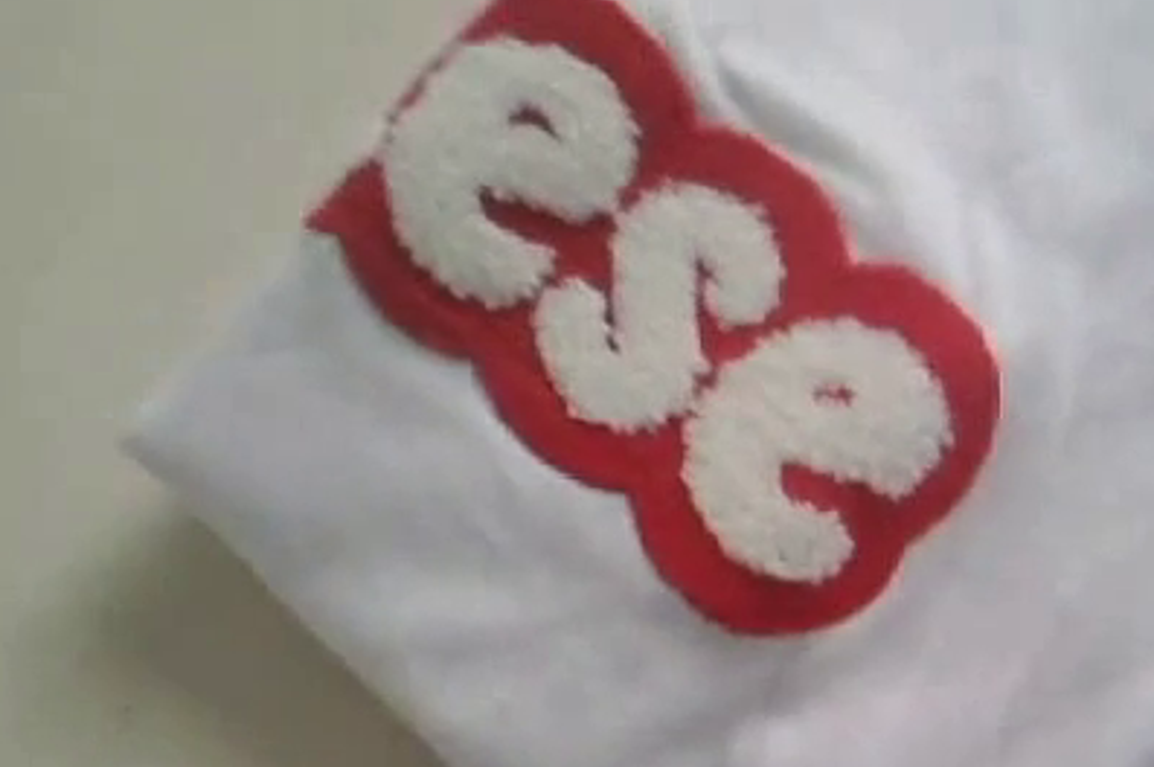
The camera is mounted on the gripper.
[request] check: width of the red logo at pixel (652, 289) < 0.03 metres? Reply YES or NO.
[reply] NO.
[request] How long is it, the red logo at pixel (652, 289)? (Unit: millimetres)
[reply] 131 millimetres.
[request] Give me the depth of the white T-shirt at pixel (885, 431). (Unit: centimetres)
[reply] 26.7 centimetres.
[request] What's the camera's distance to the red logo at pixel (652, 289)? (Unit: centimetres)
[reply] 27.3 centimetres.
